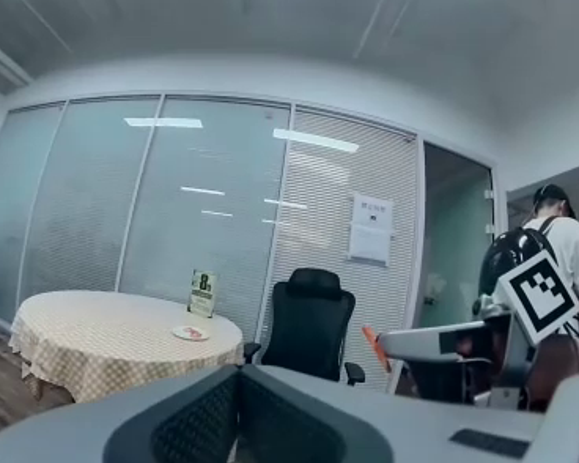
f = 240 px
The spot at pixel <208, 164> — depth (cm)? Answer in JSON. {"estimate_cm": 165.4}
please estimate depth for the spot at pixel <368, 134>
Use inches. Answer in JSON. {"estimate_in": 75.2}
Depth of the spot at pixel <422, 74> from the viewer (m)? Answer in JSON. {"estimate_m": 2.111}
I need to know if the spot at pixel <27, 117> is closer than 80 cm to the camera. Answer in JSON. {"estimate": false}
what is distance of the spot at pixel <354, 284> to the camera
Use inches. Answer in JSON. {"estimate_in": 66.5}
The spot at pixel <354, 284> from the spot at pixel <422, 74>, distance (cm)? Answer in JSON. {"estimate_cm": 214.4}
